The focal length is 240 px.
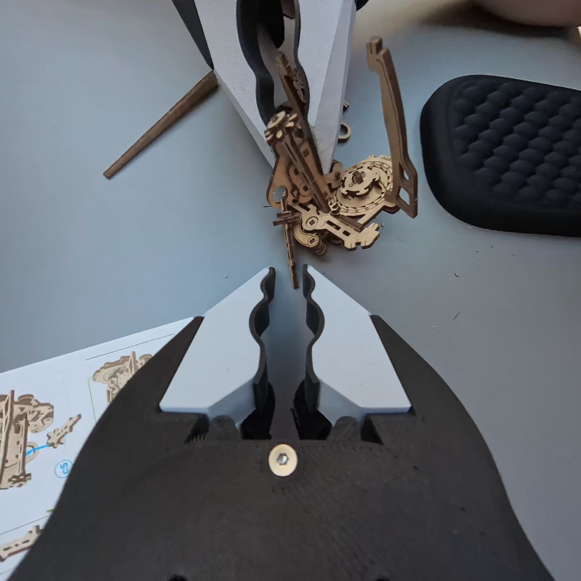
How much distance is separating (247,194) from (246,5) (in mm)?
84

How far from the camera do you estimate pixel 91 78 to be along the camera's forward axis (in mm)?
165

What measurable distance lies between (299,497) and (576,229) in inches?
10.60

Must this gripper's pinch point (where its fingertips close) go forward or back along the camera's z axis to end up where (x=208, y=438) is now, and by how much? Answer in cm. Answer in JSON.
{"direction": "back", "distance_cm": 9.5}

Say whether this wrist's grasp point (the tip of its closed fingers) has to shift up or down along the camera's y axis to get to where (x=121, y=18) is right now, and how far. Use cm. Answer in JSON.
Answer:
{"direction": "up", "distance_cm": 18.4}

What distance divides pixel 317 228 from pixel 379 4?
9.59 inches

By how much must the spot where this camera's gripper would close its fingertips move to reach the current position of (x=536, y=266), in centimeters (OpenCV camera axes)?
(18.7, -0.4, 3.2)

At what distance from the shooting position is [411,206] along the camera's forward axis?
0.125 meters

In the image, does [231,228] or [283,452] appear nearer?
[283,452]

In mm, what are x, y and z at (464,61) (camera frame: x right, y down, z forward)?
(155, -205, 218)

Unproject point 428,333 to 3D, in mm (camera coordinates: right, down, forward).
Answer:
(92, 29, 163)

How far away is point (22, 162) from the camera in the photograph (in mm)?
148

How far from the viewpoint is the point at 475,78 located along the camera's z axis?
0.621 feet

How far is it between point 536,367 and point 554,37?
32.6cm

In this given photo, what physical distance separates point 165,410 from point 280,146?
0.400 ft

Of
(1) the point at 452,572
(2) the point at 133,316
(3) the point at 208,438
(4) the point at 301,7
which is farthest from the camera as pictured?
(2) the point at 133,316

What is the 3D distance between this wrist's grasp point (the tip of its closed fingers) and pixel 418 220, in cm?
10.5

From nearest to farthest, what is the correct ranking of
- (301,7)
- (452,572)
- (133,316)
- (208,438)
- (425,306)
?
1. (452,572)
2. (208,438)
3. (301,7)
4. (133,316)
5. (425,306)

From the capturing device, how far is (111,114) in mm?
162

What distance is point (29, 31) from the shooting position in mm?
165

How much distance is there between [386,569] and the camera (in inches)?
1.48

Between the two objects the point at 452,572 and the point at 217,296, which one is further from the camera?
the point at 217,296

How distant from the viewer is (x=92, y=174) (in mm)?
153

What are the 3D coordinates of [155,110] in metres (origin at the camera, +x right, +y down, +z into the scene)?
(-0.093, -0.123, 0.167)

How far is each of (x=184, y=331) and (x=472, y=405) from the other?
179 mm

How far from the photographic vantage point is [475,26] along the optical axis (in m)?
0.229

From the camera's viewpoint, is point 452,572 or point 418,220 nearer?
point 452,572
